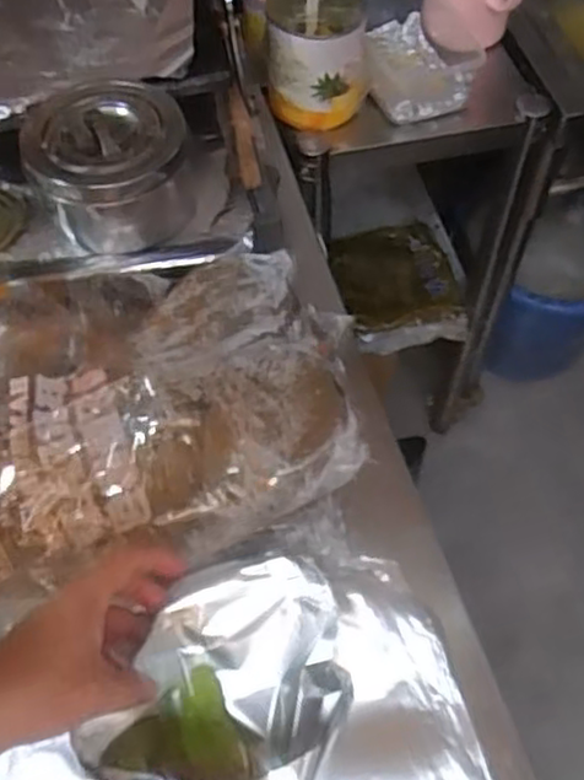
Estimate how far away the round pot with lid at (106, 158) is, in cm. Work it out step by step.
Opposite edges: (23, 169), (191, 169)
Physical size: about 13.6 cm
Size in pixels = 191 - 23 = 168 px
Focal length: about 810 px
Depth = focal length * physical size / size in pixels = 810 * 13.6 / 168 = 65.6 cm
